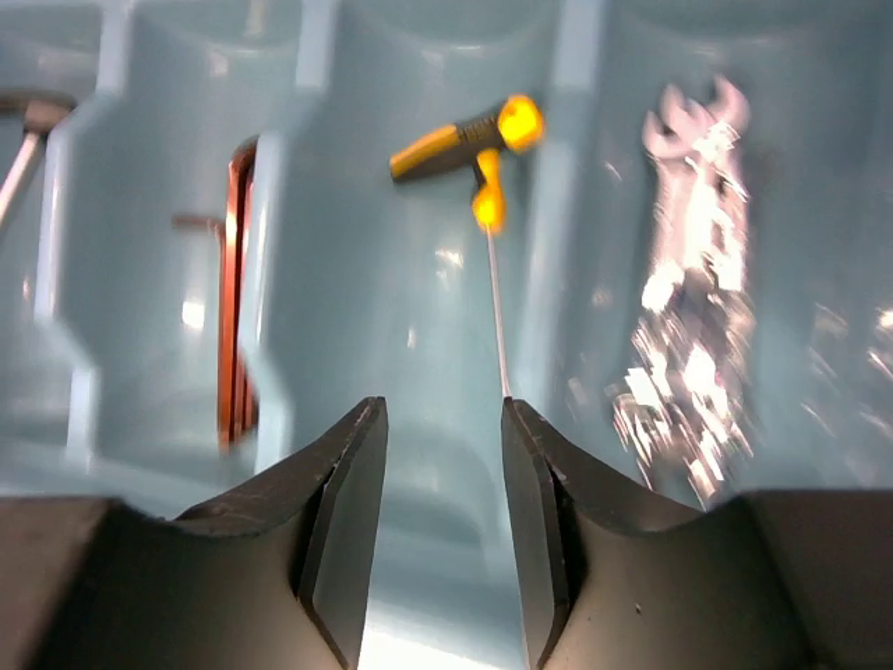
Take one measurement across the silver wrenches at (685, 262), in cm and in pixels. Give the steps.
Actual span ≈ 17.4 cm
Edge pixels: (678, 481), (691, 99)
Span in pixels = √((691 - 678)² + (481 - 99)²) = 382 px
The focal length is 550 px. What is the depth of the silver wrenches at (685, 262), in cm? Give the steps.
Depth = focal length × actual span / span in pixels = 550 × 17.4 / 382 = 25.1 cm
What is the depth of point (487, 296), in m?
0.27
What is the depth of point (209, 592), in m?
0.05
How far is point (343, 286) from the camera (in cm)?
27.8
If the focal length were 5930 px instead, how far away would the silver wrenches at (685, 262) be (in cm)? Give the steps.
Depth = focal length × actual span / span in pixels = 5930 × 17.4 / 382 = 270.1 cm
